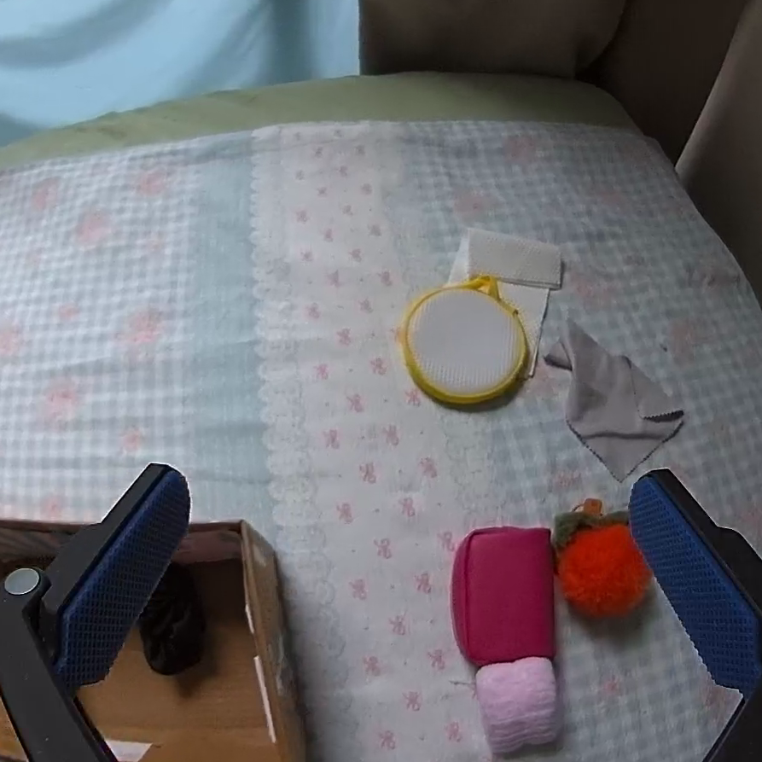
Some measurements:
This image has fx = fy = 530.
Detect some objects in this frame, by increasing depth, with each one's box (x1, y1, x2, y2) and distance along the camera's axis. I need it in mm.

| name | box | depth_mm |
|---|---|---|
| pink fuzzy cloth | [476, 657, 559, 754] | 266 |
| black object | [138, 562, 206, 675] | 288 |
| orange pom-pom | [556, 524, 652, 617] | 311 |
| magenta pouch | [451, 526, 556, 666] | 316 |
| gray cloth | [544, 319, 684, 480] | 432 |
| yellow round mesh pouch | [401, 277, 528, 405] | 447 |

